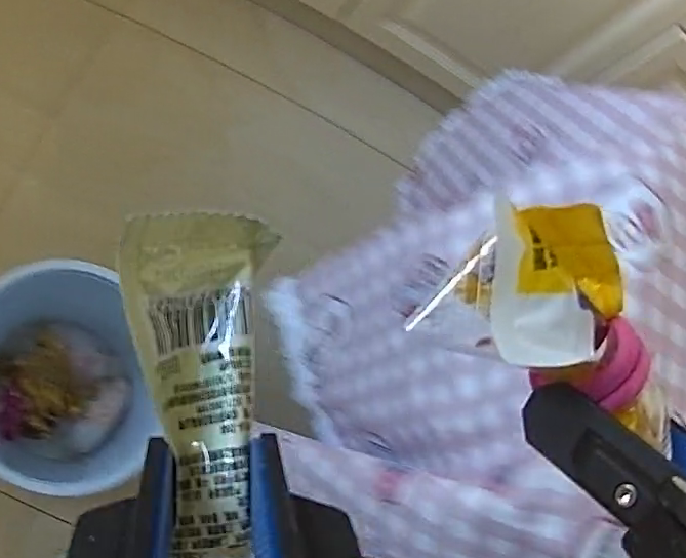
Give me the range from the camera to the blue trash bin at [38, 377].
~29.3 inches.
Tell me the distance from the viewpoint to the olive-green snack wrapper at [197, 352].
~4.9 inches.
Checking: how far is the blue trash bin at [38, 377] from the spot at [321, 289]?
~16.8 inches.
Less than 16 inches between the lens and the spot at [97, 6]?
No.
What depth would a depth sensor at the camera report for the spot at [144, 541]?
~3.2 inches.
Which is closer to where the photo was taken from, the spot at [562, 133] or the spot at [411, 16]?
The spot at [562, 133].
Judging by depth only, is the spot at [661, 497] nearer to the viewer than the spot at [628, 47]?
Yes.
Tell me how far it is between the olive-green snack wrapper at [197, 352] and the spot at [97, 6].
~41.4 inches.
